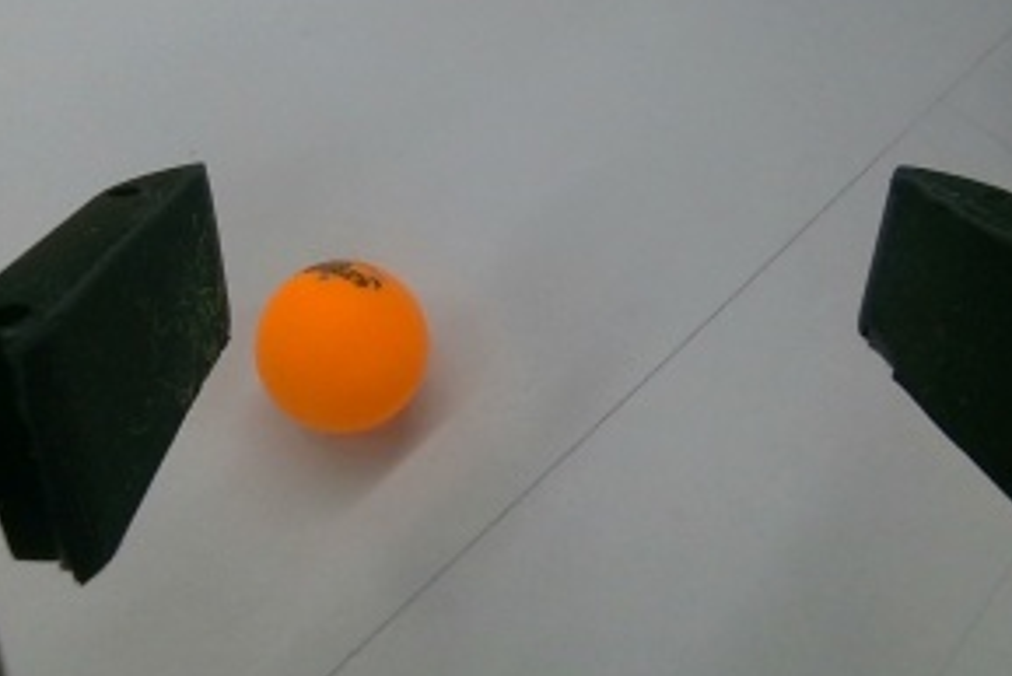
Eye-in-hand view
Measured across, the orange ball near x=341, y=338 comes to 0.038m.
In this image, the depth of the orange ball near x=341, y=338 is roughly 0.161m.
